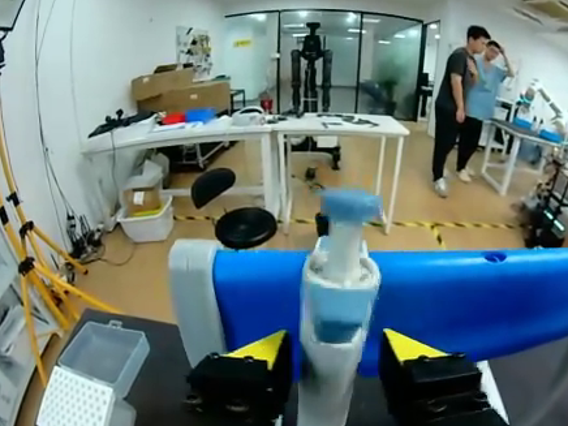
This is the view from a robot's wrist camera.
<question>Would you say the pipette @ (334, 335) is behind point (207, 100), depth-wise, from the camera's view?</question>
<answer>no</answer>
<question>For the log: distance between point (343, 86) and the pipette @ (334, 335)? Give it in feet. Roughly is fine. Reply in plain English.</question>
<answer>It's about 19 ft.</answer>
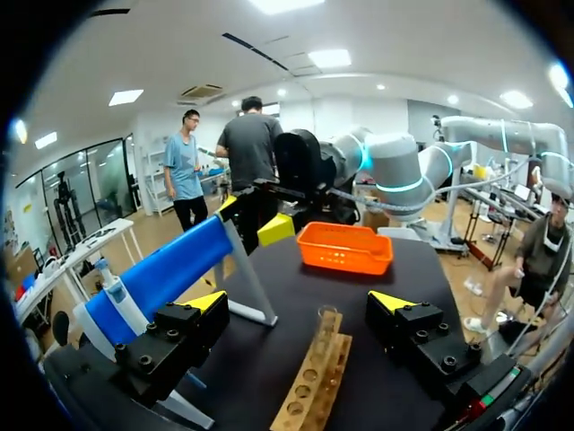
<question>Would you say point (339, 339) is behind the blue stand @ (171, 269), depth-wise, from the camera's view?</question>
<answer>yes</answer>
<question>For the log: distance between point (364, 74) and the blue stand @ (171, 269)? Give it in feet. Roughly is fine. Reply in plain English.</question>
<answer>It's about 13 ft.</answer>
